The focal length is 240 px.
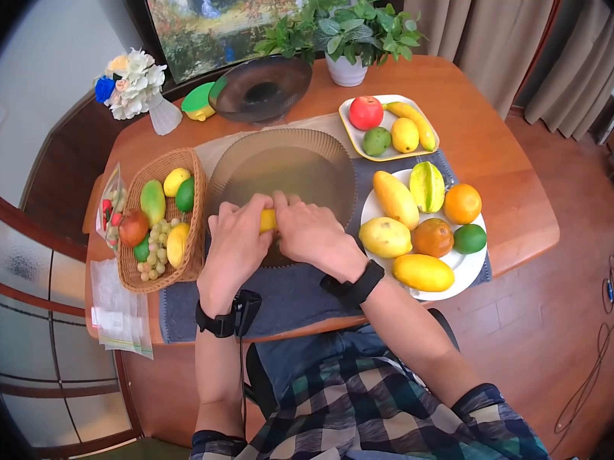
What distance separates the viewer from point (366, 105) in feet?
1.43

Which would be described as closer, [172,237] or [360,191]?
[172,237]

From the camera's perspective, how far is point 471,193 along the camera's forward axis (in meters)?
0.33

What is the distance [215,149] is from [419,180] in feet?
1.51

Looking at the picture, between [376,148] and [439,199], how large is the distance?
0.15 m

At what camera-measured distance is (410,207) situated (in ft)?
1.19

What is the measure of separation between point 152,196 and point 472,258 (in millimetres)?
662

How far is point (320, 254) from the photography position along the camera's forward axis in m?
0.28

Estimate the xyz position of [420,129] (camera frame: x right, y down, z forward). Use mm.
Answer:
(234, -209, 420)

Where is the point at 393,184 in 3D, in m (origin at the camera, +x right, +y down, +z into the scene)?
(0.142, -0.075, 0.367)

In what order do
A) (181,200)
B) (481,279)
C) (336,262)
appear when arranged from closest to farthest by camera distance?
(336,262), (481,279), (181,200)

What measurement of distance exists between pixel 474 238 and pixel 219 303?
397 millimetres

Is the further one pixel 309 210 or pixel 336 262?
pixel 309 210

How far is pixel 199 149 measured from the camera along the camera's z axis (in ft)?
1.69

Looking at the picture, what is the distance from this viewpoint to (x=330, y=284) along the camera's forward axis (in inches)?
12.29

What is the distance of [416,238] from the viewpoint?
0.36 metres

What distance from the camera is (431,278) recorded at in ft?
1.02

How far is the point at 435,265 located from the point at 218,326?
0.32m

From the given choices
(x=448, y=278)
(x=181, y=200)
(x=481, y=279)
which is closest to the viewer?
(x=448, y=278)

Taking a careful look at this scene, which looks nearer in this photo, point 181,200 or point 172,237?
point 172,237

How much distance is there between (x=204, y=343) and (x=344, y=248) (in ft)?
0.76

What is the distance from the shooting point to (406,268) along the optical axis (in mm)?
315

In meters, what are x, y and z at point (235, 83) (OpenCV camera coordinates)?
(-0.192, -0.379, 0.509)
